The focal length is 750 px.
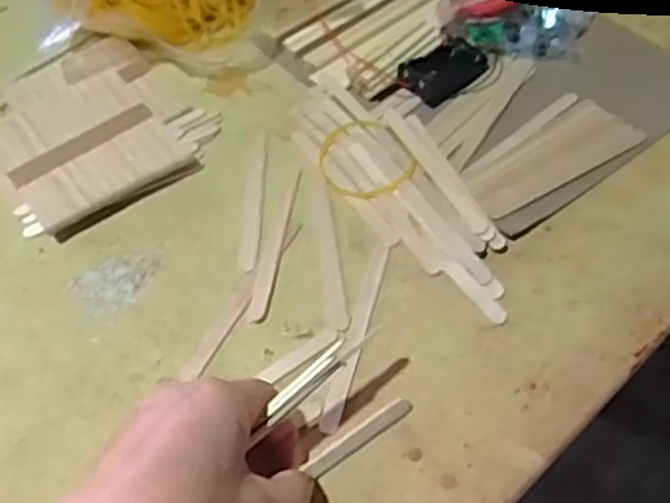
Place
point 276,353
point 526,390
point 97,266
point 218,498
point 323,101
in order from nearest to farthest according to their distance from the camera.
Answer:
1. point 218,498
2. point 526,390
3. point 276,353
4. point 97,266
5. point 323,101

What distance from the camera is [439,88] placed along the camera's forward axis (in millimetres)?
519

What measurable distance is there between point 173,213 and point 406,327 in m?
0.175

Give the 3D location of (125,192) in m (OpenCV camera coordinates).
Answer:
(-0.135, -0.038, 0.483)

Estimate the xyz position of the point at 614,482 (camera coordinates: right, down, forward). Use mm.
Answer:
(420, 347, 1113)

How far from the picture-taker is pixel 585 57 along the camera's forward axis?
0.528 meters

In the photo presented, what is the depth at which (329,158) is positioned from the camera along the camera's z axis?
0.491 metres

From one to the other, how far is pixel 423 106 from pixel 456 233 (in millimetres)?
121

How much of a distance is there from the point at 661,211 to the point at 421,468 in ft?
0.696

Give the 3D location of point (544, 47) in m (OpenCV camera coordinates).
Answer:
(0.152, -0.148, 0.537)

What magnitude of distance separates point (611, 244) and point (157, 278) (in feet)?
0.875

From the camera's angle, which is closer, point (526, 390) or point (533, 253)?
point (526, 390)

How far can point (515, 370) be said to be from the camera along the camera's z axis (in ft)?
1.244

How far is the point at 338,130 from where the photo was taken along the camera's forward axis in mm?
502

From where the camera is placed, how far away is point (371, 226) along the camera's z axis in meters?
0.453

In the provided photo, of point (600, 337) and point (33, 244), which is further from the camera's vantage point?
point (33, 244)

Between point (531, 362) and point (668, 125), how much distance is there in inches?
8.06

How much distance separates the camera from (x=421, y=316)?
41.0 cm

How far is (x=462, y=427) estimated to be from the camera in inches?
14.31

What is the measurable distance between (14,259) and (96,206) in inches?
2.39

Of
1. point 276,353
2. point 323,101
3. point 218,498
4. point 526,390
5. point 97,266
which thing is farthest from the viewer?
point 323,101

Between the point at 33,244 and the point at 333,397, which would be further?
the point at 33,244

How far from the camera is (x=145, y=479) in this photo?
274 millimetres
